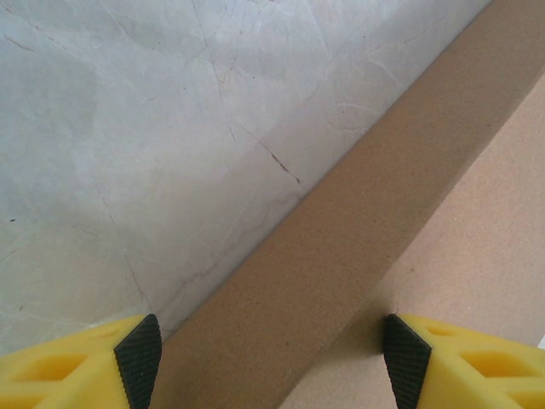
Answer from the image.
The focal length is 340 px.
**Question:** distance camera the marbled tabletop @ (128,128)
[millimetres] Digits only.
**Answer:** 88

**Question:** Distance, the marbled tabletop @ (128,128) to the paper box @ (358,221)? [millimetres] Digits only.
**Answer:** 70

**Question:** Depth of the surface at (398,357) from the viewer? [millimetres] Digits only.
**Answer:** 83

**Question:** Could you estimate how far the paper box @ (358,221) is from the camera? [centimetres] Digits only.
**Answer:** 10.1

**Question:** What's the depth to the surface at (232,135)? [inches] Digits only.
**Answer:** 4.2

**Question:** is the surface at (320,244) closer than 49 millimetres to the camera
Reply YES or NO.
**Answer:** NO

